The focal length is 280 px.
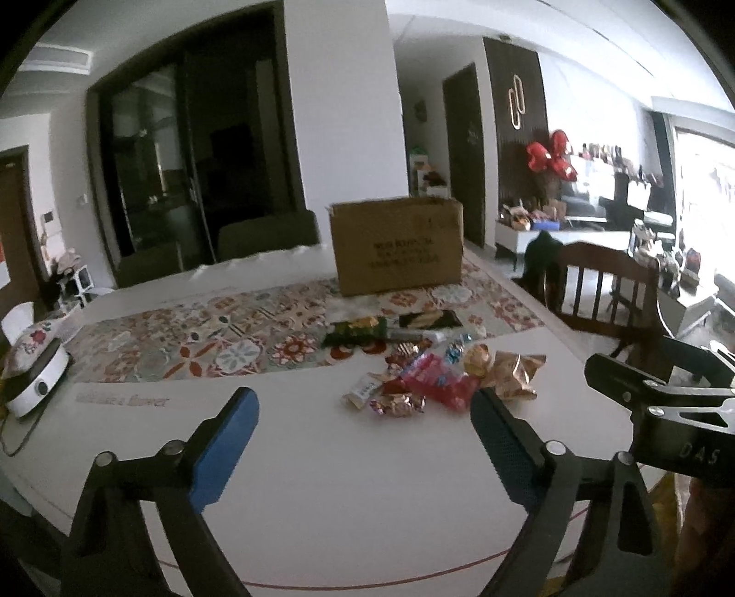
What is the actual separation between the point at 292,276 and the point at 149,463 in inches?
23.93

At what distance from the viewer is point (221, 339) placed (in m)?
0.433

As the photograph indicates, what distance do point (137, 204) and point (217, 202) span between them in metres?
0.656

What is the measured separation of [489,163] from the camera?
2.294 m

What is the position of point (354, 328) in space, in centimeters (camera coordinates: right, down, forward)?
(-1.3, 2.2, 38.8)

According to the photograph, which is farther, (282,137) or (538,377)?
(282,137)

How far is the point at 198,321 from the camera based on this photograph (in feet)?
1.638

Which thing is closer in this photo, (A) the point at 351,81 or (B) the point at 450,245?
(B) the point at 450,245

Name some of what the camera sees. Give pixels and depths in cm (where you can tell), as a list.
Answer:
- wooden chair (605, 256)
- white table (322, 482): 21.2 cm
- brown cardboard box (398, 246): 46.9 cm
- red packet (439, 381): 27.7 cm
- white round appliance (32, 381)
- green bag (356, 332): 38.0 cm

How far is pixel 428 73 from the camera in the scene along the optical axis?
8.721ft

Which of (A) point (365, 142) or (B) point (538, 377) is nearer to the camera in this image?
(B) point (538, 377)

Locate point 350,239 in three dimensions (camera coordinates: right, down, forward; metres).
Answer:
(-0.022, -0.121, 0.458)

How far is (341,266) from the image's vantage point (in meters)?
0.481

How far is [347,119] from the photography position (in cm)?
127.6

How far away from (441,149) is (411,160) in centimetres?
59.4

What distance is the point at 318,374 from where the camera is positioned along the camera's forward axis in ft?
1.119

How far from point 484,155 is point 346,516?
300.0 cm

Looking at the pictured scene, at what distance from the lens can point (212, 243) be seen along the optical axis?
5.379ft
